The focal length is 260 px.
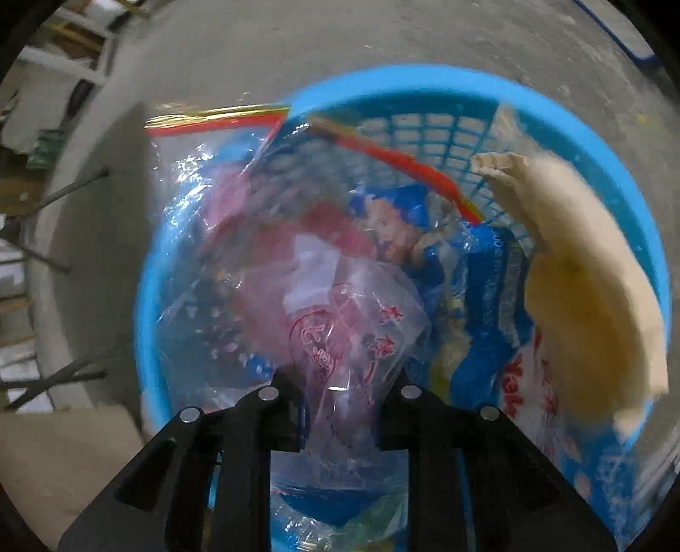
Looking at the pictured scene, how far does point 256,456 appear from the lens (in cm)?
4.6

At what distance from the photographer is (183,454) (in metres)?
0.042

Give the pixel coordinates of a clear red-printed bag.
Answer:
(352, 335)

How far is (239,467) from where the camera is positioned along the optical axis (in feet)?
0.139
